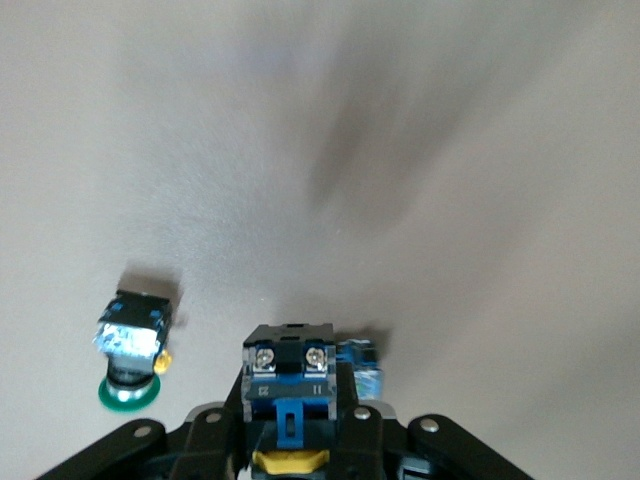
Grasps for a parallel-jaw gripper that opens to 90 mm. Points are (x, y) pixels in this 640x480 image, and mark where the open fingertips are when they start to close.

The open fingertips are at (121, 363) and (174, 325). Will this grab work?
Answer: No

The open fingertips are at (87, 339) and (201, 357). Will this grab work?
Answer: Yes

